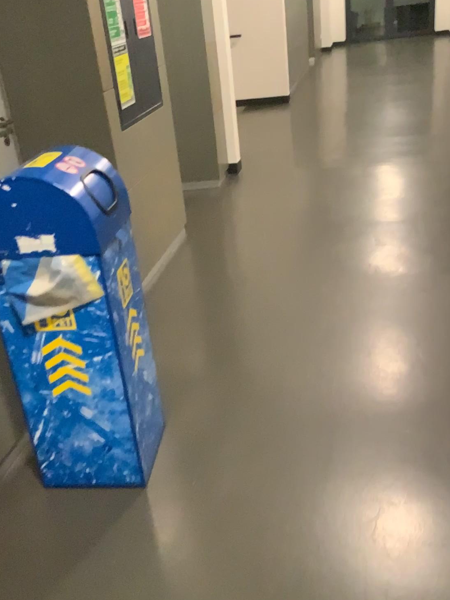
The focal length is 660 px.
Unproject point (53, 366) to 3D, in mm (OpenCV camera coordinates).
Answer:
(-538, 209, 2038)

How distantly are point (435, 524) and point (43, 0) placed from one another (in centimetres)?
274

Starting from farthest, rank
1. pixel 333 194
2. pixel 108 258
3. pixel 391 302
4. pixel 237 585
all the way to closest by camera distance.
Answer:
pixel 333 194, pixel 391 302, pixel 108 258, pixel 237 585

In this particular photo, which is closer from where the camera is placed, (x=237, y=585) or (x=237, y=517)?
(x=237, y=585)

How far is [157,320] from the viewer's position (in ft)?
10.7

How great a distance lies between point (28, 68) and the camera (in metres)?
3.20

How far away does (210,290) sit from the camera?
3.55 metres

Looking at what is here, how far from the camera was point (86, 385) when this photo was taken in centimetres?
205

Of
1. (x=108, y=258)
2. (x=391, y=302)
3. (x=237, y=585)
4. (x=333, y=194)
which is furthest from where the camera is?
(x=333, y=194)

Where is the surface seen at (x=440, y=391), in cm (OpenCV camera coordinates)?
(81, 34, 250)

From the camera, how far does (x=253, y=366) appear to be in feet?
9.16

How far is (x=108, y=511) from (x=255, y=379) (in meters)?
0.87

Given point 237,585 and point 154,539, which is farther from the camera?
point 154,539

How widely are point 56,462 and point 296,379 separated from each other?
101cm

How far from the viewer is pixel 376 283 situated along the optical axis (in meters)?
3.40

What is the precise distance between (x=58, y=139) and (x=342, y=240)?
1.74 metres

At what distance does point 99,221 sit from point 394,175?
12.0 ft

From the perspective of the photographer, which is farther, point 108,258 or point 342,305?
point 342,305

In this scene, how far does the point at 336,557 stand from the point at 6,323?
1.19 m

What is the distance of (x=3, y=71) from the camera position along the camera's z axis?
321 cm

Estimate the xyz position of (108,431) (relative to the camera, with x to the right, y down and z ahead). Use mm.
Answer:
(-379, 428, 2117)

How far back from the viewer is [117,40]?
3411 millimetres

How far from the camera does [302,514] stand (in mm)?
1987
